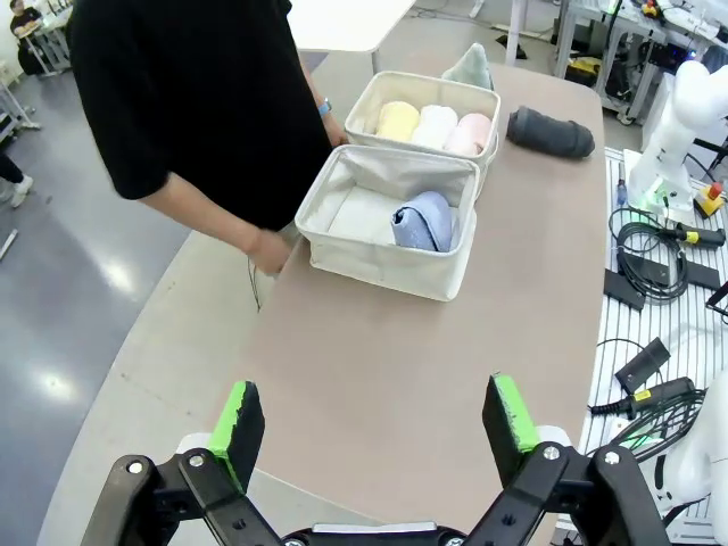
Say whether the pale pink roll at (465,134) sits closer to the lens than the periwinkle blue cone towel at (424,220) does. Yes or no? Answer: no
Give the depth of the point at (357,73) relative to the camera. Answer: roughly 262.7 cm
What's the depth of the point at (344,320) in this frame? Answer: roughly 70.8 cm
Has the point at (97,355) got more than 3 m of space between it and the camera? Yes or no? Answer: no
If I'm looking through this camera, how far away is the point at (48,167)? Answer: roughly 255.0 cm
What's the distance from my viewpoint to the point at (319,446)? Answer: roughly 60.3 cm
